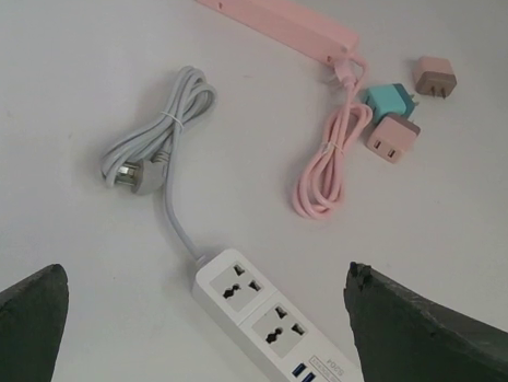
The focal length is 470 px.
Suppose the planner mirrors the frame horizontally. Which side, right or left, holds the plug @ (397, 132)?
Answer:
left
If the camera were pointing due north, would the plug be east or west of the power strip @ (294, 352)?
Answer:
east
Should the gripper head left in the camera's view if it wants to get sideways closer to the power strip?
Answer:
no
